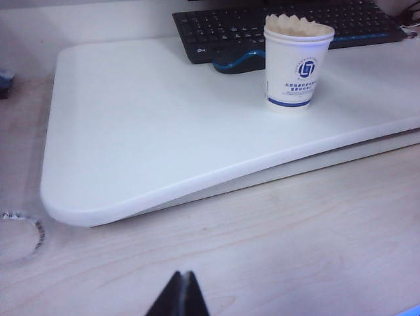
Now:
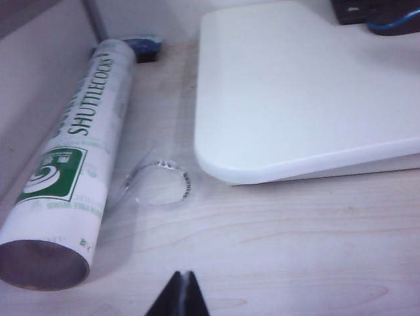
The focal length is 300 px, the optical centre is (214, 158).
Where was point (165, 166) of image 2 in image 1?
[14, 217]
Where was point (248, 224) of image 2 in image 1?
[108, 264]
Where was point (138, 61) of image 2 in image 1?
out of view
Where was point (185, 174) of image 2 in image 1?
[37, 223]
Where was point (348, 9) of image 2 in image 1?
[197, 50]
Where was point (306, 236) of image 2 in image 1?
[166, 264]
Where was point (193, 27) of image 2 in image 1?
[51, 62]
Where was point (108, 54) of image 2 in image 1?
out of view
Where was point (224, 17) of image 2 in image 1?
[83, 53]
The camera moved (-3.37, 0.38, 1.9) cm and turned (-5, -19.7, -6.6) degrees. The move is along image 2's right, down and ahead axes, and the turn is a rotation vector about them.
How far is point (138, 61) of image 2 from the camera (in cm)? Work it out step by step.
Same point in image 1: out of view, so can't triangulate
Depth by eye ≈ 55.9 cm
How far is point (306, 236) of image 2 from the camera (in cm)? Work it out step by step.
Same point in image 1: (166, 264)
Lens distortion: small
Corrected for the turn = (166, 264) rotated by (5, 19.7, 6.6) degrees = (260, 235)
Shift in x = 260 - 306 = -46 px
Pixels from centre = 260 - 214 = 46 px
Depth = (focal length × move right - pixels from centre × move ahead) / shift = (300 × (-3.37) - 46 × 1.9) / (-46) = (-1011 - 87.4) / (-46) = -1098.4 / (-46) = 23.9 cm
